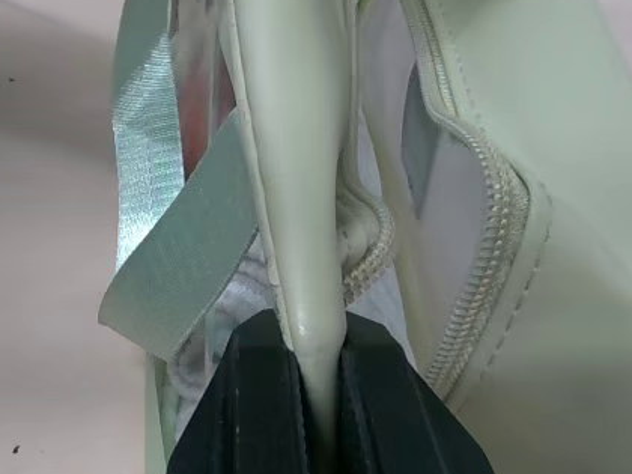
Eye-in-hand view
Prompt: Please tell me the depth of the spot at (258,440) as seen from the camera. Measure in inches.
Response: 2.5 inches

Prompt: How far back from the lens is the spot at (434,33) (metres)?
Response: 0.128 metres

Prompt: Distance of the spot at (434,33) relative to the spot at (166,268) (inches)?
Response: 3.0 inches

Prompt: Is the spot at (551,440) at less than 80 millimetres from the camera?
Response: no

